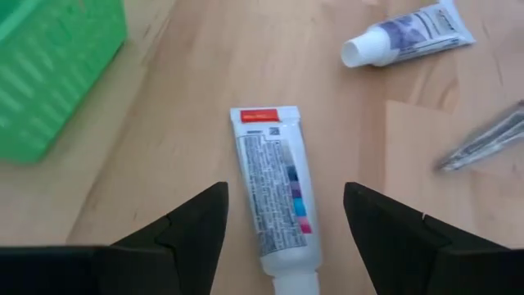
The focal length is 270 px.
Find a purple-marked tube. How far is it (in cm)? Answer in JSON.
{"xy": [408, 37], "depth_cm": 15.3}
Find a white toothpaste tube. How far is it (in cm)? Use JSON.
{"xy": [274, 197], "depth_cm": 11.7}
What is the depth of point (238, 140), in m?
0.134
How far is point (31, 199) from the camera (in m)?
0.118
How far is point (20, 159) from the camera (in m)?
0.114
